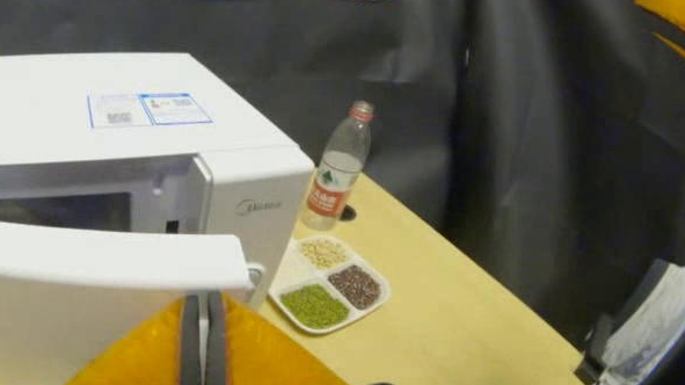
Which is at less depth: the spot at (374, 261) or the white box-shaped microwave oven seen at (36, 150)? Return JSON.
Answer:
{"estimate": "white box-shaped microwave oven seen at (36, 150)"}
